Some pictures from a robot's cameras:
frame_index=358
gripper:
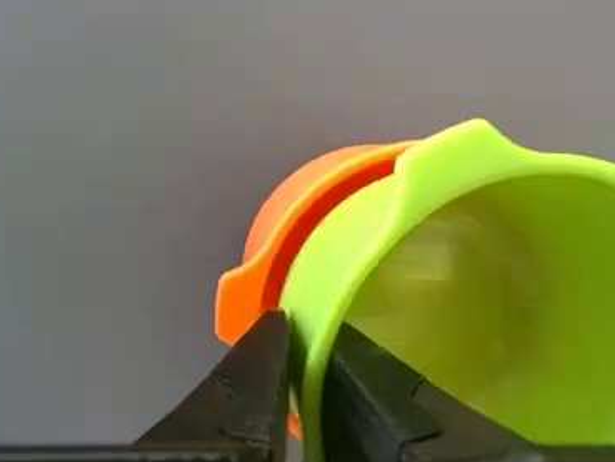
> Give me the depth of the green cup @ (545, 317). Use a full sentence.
The photo places the green cup @ (545, 317) at a depth of 0.131m.
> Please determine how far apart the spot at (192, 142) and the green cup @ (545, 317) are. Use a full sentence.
The straight-line distance between the spot at (192, 142) and the green cup @ (545, 317) is 0.110m.
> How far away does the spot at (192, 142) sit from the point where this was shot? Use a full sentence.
Along the camera's viewing axis, the spot at (192, 142) is 0.169m out.
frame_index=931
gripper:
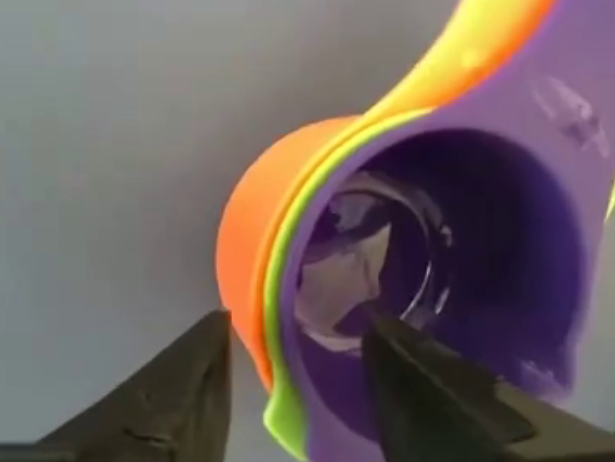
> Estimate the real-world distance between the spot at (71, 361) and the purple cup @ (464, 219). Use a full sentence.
The actual distance between the spot at (71, 361) and the purple cup @ (464, 219) is close to 0.123m.
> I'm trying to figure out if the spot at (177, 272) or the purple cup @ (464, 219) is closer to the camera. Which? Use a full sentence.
Weighing the spot at (177, 272) against the purple cup @ (464, 219) for camera distance, the nearer is the purple cup @ (464, 219).
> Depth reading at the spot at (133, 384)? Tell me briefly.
The depth of the spot at (133, 384) is 0.070m.
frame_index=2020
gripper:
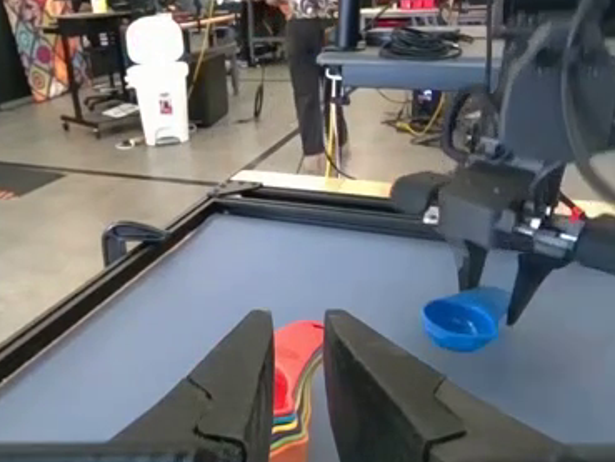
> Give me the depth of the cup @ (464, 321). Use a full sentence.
Relative to the camera, the cup @ (464, 321) sits at a depth of 0.461m.
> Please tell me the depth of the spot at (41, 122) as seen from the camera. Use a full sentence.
From the viewpoint of this photo, the spot at (41, 122) is 4.863m away.
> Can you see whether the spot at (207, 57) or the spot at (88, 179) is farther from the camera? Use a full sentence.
Depth comparison of the spot at (207, 57) and the spot at (88, 179): the farther is the spot at (207, 57).
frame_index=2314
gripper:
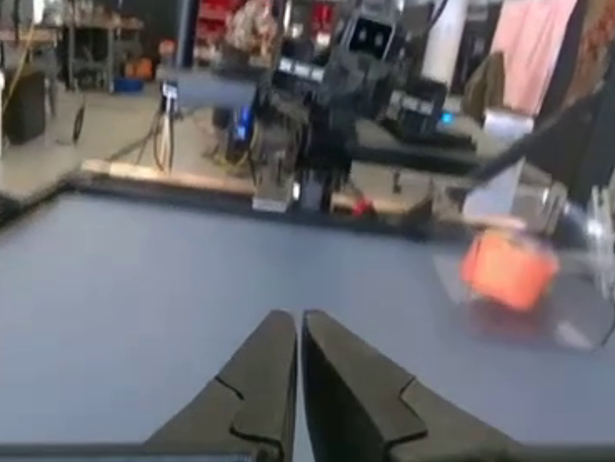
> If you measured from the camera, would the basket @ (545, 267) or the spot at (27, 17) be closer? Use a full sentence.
Of the spot at (27, 17) and the basket @ (545, 267), the one nearer the lens is the basket @ (545, 267).
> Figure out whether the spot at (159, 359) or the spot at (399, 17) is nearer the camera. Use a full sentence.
Between the spot at (399, 17) and the spot at (159, 359), the lens is nearest to the spot at (159, 359).
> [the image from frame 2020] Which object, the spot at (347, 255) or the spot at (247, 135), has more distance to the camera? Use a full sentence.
When the spot at (347, 255) and the spot at (247, 135) are compared by camera distance, the farther is the spot at (247, 135).
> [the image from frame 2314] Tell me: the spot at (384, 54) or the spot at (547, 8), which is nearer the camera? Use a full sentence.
Looking at the spot at (384, 54) and the spot at (547, 8), what sits nearer the lens is the spot at (384, 54).
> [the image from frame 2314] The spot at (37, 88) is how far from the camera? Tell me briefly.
The spot at (37, 88) is at a depth of 4.401m.
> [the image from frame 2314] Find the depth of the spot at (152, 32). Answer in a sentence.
The camera's distance to the spot at (152, 32) comes out to 5.417m.
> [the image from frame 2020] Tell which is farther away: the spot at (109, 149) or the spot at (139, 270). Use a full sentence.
Of the spot at (109, 149) and the spot at (139, 270), the more remote from the camera is the spot at (109, 149).
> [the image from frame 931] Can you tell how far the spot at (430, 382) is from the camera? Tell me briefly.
The camera is separated from the spot at (430, 382) by 0.077m.
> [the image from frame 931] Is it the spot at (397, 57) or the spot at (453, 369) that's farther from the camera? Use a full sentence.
Between the spot at (397, 57) and the spot at (453, 369), the more distant from the lens is the spot at (397, 57).
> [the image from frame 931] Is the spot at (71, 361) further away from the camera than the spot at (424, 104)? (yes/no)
yes
